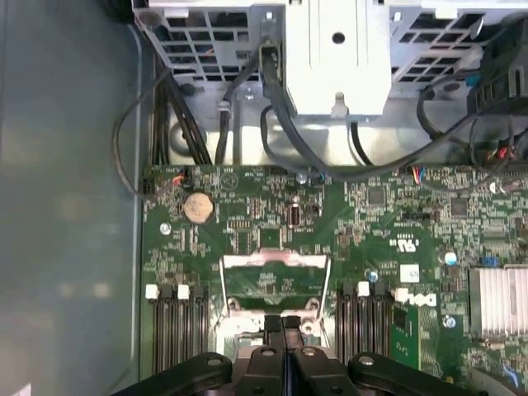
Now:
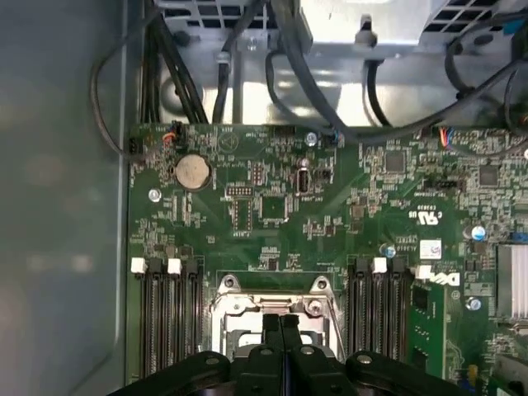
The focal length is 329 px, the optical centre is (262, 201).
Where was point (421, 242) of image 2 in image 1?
[401, 266]
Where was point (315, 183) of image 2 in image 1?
[306, 216]
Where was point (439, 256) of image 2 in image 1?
[417, 280]
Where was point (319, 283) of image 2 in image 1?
[311, 305]
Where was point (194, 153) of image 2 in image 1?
[199, 191]
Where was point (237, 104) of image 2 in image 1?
[236, 145]
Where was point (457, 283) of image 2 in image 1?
[434, 303]
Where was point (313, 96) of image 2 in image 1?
[299, 146]
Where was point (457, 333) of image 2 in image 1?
[435, 348]
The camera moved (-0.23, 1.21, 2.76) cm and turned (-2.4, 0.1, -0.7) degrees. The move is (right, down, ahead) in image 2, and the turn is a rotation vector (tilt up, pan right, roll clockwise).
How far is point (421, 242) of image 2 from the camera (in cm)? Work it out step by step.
Match in image 1: (401, 266)
Lens distortion: small
Corrected for the turn = (401, 266) rotated by (2.4, -0.1, 0.7) degrees = (399, 253)
Disparity in x = 399 − 421 = -22 px
Pixels from centre = 399 − 262 = 137 px
Depth = (focal length × move right − pixels from centre × move ahead) / disparity = (329 × (-0.23) − 137 × 2.76) / (-22) = (-75.67 − 378.12) / (-22) = -453.79 / (-22) = 20.6 cm
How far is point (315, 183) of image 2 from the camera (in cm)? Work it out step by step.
Match in image 1: (306, 216)
Lens distortion: small
Corrected for the turn = (306, 216) rotated by (2.4, -0.1, 0.7) degrees = (305, 203)
Disparity in y = 203 − 183 = 20 px
Pixels from centre = 203 − 201 = 2 px
Depth = (focal length × move down − pixels from centre × move ahead) / disparity = (329 × 1.21 − 2 × 2.76) / 20 = (398.09 − 5.52) / 20 = 392.57 / 20 = 19.6 cm
